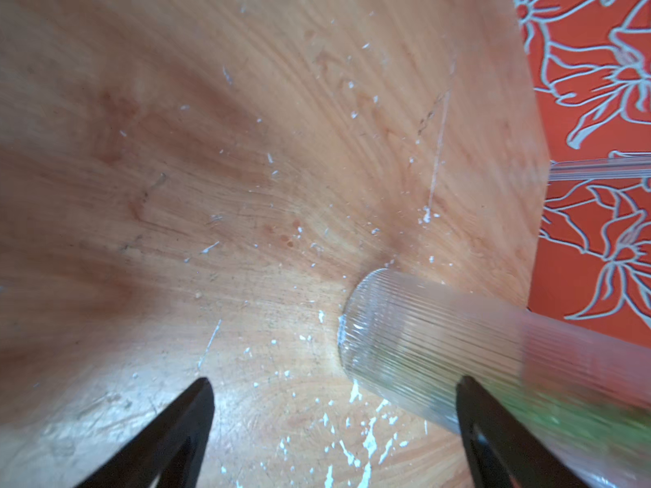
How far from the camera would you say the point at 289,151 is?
0.154 meters

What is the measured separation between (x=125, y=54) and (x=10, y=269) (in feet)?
0.259

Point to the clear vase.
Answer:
(423,338)

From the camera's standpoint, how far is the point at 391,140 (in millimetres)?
218

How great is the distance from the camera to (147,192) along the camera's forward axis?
0.367ft

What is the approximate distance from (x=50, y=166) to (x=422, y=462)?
392 mm

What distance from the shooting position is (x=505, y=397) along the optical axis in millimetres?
144

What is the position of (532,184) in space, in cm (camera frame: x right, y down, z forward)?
(43.5, -11.8, 55.8)

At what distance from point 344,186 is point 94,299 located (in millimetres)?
140

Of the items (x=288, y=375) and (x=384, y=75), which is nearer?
(x=288, y=375)

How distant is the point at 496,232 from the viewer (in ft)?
1.394

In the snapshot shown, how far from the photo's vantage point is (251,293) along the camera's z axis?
148 millimetres

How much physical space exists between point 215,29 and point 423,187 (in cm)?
20.3

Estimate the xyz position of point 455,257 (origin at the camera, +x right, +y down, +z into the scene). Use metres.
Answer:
(0.156, 0.015, 0.324)

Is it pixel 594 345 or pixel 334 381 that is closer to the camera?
pixel 594 345

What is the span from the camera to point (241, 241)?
5.55 inches

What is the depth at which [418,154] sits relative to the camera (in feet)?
0.807

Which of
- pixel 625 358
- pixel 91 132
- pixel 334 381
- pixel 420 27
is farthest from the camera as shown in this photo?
pixel 420 27
